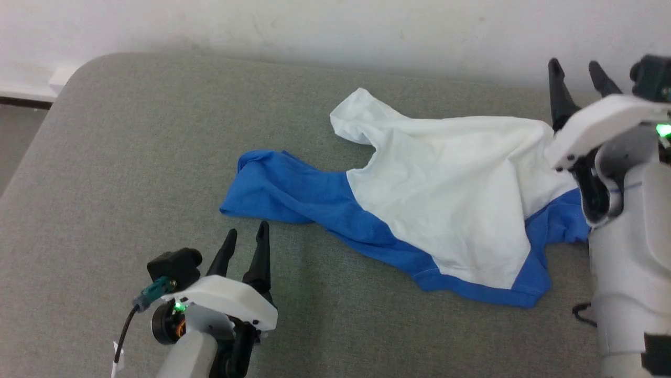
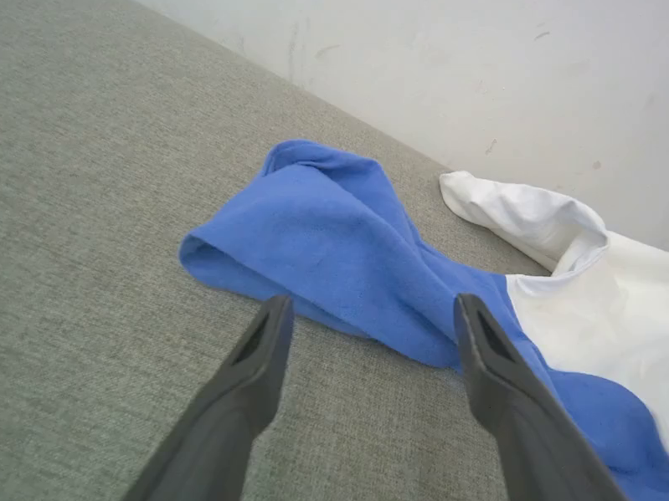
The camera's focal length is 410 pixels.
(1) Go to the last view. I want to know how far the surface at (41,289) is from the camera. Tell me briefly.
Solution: I'd say 15.9 cm.
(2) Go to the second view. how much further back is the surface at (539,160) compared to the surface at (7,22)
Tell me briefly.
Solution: by 22.6 cm
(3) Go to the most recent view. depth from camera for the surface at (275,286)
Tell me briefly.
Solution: Close to 17.7 cm.
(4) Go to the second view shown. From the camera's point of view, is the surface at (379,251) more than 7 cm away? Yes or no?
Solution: yes
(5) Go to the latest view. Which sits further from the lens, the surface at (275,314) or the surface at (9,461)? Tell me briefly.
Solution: Looks like the surface at (9,461).
